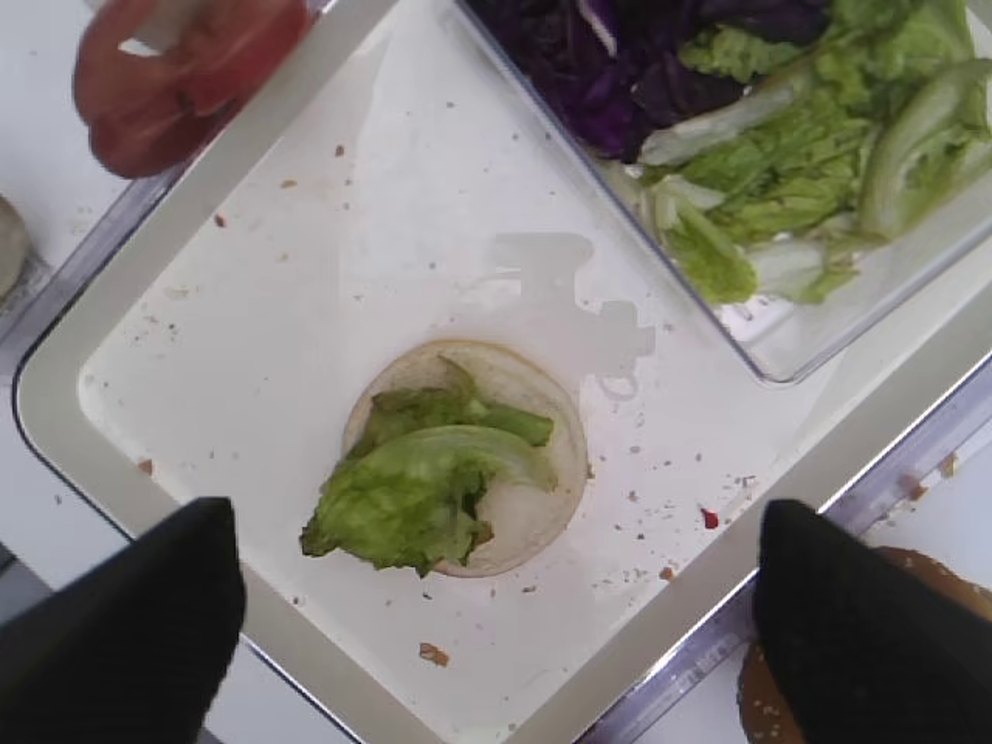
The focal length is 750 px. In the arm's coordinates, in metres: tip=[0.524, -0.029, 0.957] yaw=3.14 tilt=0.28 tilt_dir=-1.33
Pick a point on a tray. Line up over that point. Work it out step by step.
Tray: pixel (203, 326)
Going straight down, the gripper lands at: (525, 387)
Error right in the image ~ -0.129 m
Error up in the image ~ 0.021 m
Image right, in the arm's axes = (cos(yaw), sin(yaw)) = (cos(3.14), sin(3.14)) = (-1.000, 0.002)
Image up, in the arm's axes = (-sin(yaw), cos(yaw)) = (-0.002, -1.000)
Move = error right * image right + error up * image up = -0.129 * (-1.000, 0.002) + 0.021 * (-0.002, -1.000) = (0.129, -0.021) m
New position = tip + move = (0.524, -0.029) + (0.129, -0.021) = (0.653, -0.050) m
Length of the move = sqrt(0.129**2 + (-0.021)**2) = 0.131 m
Lined up to begin with (within 0.02 m)? 0.131 >= 0.02, so no
